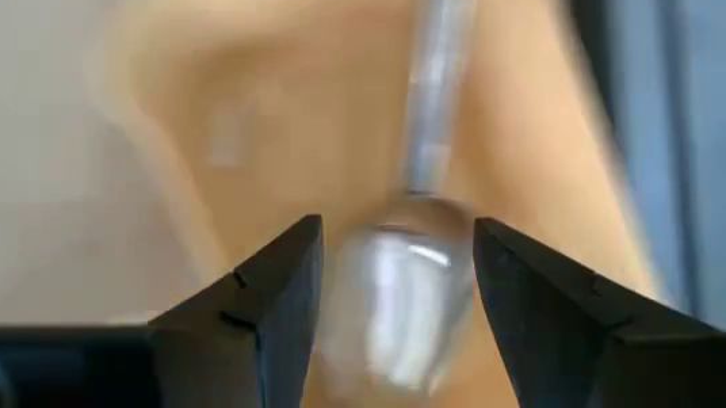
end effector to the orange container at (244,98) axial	3.8 inches
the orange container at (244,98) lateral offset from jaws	2.5 inches left
